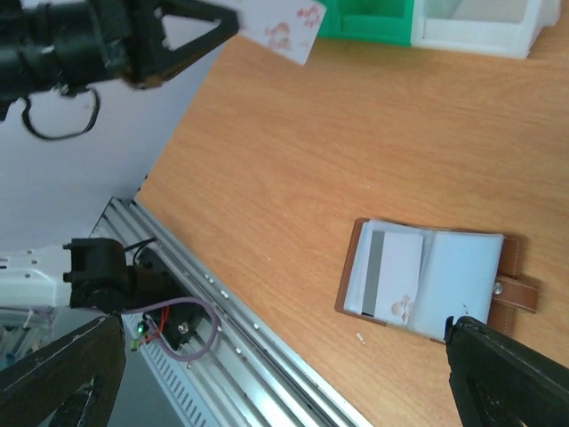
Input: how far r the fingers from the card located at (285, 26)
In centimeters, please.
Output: 27
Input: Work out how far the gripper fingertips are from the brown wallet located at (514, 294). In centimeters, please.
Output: 26
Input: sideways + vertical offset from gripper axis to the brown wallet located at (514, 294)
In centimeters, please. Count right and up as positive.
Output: 18, -11
